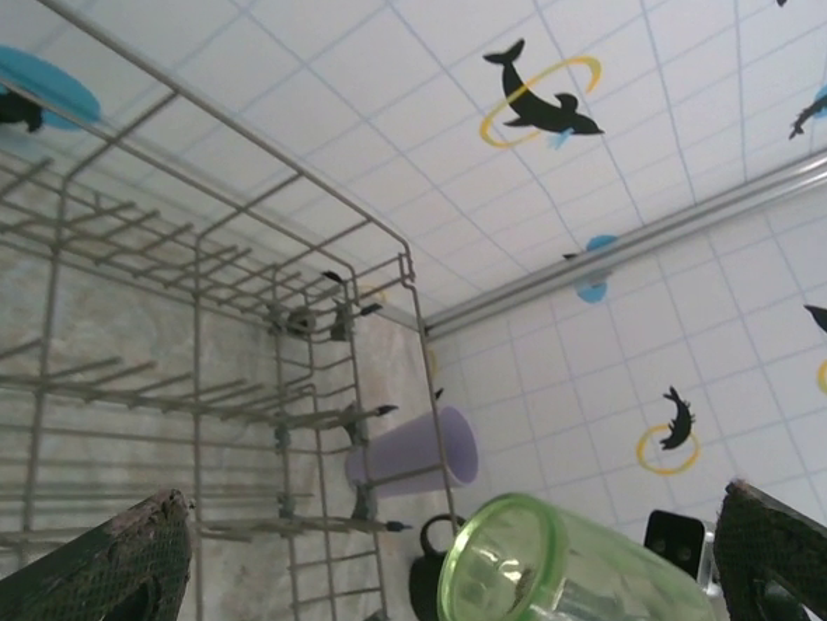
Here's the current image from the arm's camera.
In a horizontally flipped print of this photo, which half, right or left, should you tell a friend to check for the translucent green tumbler?
Left.

Which vertical edge of the frame is the closest one to the translucent green tumbler, right or left?
Right.

